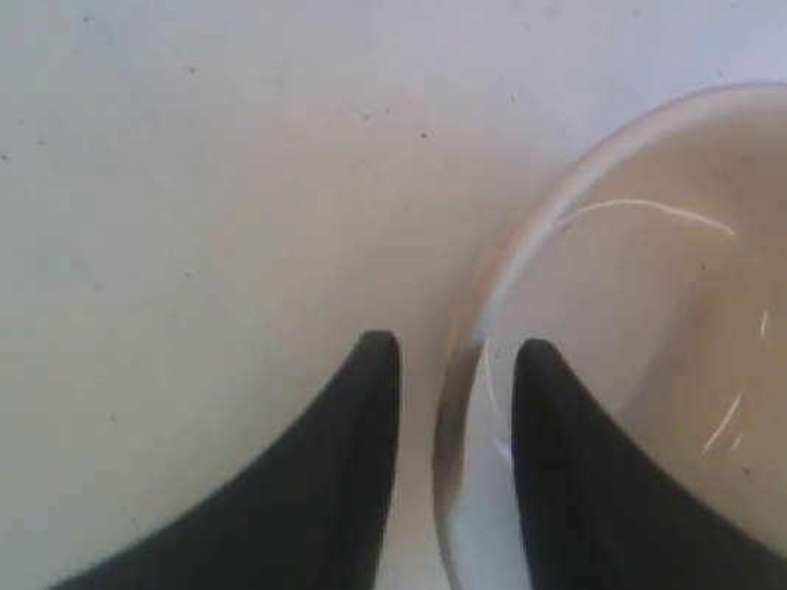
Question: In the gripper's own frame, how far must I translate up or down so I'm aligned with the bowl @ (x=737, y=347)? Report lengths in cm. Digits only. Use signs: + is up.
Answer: -2.0

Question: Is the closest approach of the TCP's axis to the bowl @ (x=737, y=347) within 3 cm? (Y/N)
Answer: N

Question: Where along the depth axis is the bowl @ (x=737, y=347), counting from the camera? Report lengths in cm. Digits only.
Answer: 18.3

